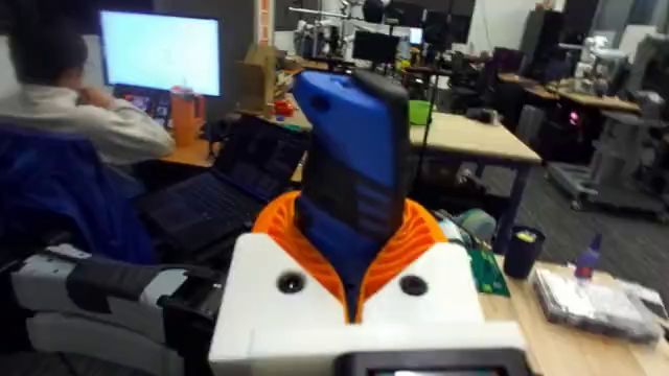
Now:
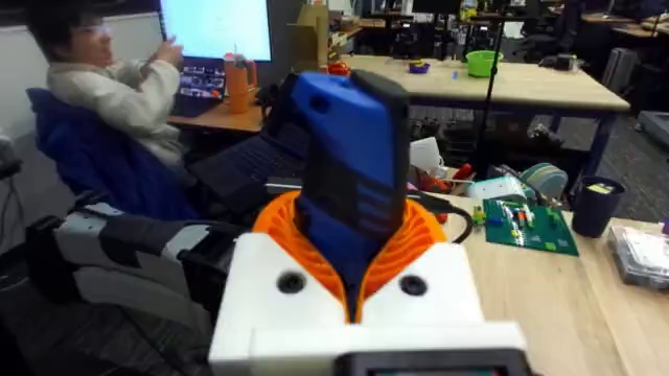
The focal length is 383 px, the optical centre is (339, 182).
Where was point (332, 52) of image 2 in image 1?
[278, 91]
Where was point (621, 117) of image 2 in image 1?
[534, 167]
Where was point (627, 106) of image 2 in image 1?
[538, 157]
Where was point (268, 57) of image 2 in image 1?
[216, 92]
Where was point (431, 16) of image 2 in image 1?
[369, 63]
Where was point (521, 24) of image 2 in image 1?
[447, 77]
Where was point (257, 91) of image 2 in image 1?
[203, 124]
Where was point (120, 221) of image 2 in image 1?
[91, 265]
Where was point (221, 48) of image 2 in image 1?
[167, 80]
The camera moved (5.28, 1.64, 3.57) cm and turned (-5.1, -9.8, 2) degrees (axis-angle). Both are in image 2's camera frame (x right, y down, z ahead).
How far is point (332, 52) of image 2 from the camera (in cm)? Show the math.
Same point in image 1: (278, 91)
Lens distortion: small
With the camera's turn undone = (278, 91) rotated by (5.1, 9.8, -2) degrees = (340, 57)
Disparity in x = 340 − 332 = 8 px, too small to triangulate
Depth ≈ 267.6 cm
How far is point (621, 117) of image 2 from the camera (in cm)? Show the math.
Same point in image 1: (534, 167)
Lens distortion: small
With the camera's turn undone = (534, 167) rotated by (5.1, 9.8, -2) degrees = (626, 120)
Disparity in x = 626 − 621 = 5 px, too small to triangulate
Depth ≈ 411.4 cm
